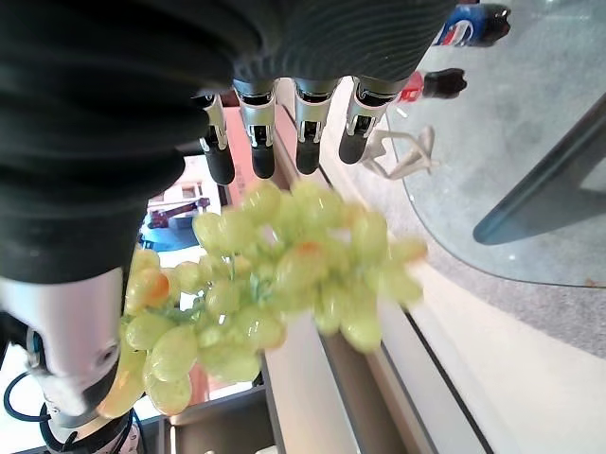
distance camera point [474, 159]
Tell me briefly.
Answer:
Roughly 62.5 cm.
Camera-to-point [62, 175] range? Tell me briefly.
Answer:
Around 4.3 cm.
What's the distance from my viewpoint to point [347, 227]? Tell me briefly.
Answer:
Its depth is about 10.9 cm.
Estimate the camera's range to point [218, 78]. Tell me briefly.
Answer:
5.5 cm, roughly.
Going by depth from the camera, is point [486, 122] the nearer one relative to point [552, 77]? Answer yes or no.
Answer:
No
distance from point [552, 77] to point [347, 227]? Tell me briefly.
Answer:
About 58.2 cm apart.
